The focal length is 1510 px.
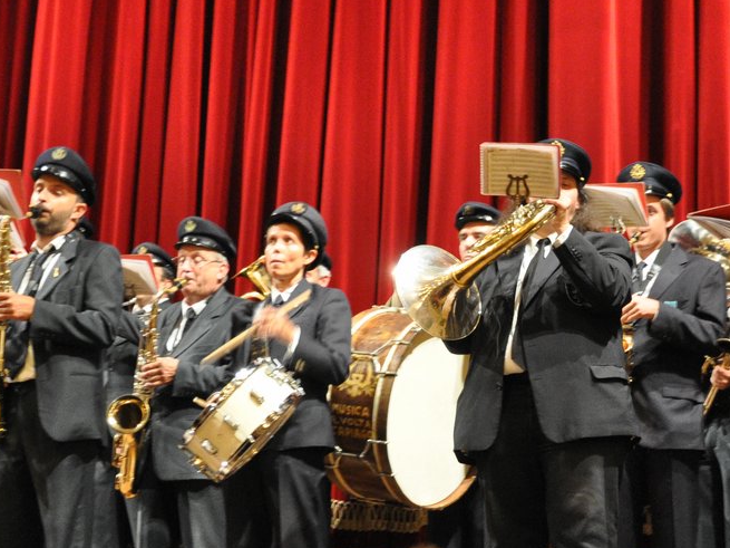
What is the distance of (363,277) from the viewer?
8678 mm

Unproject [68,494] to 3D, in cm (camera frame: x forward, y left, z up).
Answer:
(598, 115, -87)

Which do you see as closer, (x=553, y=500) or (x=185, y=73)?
(x=553, y=500)

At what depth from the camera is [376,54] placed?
9.04 m

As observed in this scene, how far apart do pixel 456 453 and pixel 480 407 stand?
1.10 feet

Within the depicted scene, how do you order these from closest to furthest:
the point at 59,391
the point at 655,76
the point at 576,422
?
the point at 576,422 → the point at 59,391 → the point at 655,76

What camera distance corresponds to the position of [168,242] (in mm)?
9348

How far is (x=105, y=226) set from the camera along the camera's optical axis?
9471 mm

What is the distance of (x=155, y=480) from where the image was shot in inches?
260

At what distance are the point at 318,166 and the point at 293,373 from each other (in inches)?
128

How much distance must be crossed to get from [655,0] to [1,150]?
4.38 m

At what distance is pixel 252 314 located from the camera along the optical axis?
22.2 ft

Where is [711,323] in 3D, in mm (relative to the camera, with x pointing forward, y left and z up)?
(6180, -1438, -202)

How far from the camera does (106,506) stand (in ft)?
20.1

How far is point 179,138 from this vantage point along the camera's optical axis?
942 cm

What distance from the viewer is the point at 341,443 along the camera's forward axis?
653 centimetres

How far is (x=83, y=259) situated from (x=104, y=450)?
77cm

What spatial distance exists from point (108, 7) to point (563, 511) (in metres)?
6.06

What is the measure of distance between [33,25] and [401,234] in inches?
123

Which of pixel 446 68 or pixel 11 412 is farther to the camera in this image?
pixel 446 68

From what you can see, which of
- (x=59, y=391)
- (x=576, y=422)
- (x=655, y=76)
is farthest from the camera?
(x=655, y=76)

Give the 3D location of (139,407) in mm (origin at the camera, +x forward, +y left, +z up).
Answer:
(6217, 912, -546)
